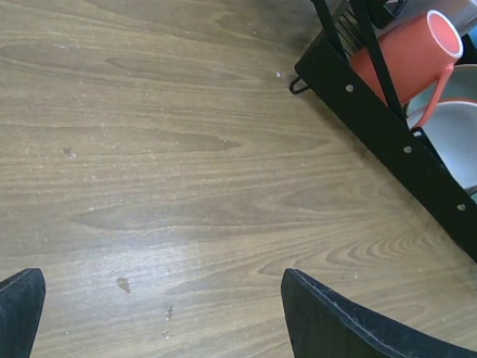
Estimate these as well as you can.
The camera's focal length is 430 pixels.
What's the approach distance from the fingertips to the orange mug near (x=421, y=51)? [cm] 32.8
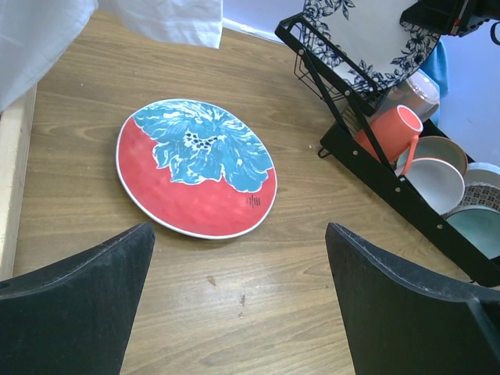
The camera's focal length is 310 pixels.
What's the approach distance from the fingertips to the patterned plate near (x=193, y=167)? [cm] 20.3
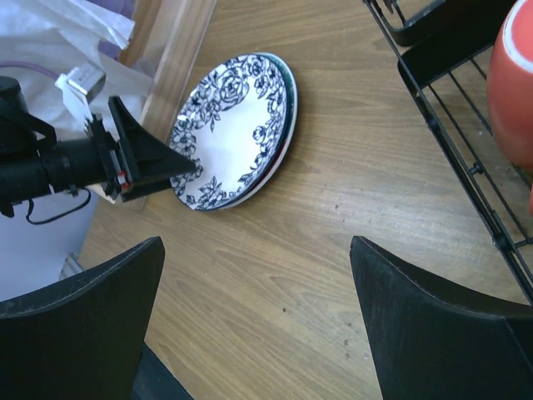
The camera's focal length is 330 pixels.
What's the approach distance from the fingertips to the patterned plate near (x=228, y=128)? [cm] 27.8
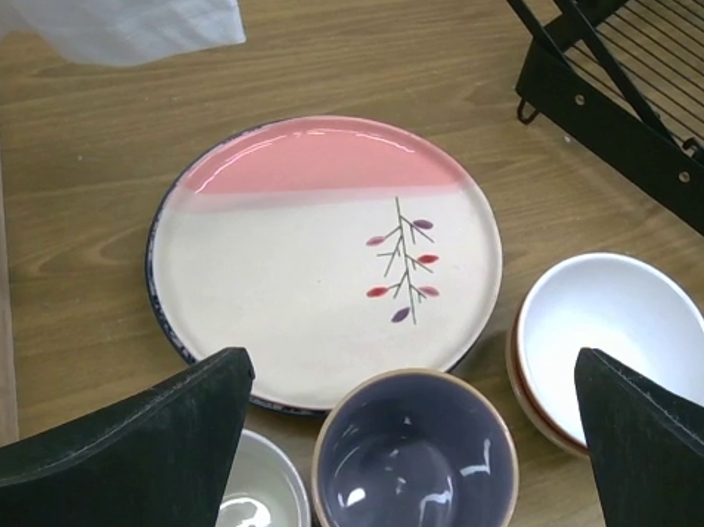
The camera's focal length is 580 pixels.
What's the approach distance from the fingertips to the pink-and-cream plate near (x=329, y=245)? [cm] 17.0
